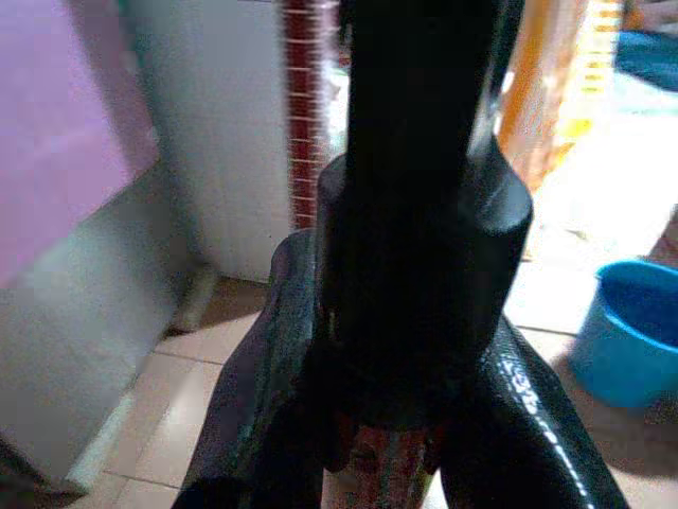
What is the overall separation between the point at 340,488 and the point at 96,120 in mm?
764

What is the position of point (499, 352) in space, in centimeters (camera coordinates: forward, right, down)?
(6.4, 2.3, 1.4)

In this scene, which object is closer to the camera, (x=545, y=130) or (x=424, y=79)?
(x=424, y=79)

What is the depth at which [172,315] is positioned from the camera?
1.00 metres

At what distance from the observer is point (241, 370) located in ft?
0.20

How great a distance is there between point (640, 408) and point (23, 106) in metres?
1.24

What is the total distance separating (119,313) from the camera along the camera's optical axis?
826mm

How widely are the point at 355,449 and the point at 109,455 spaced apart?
0.97m

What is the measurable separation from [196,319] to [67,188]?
485 millimetres

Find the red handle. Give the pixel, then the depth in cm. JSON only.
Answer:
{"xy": [388, 461], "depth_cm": 7.2}

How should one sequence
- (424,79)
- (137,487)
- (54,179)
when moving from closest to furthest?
1. (424,79)
2. (54,179)
3. (137,487)

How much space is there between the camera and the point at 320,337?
62 millimetres

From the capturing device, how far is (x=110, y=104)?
71.0cm

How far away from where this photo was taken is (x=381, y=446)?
0.07 m

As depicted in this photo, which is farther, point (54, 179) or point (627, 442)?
point (627, 442)

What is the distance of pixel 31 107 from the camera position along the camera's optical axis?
565mm

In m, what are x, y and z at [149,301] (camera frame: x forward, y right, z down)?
(0.914, -0.410, 0.100)

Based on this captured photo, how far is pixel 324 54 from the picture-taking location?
80.1 centimetres
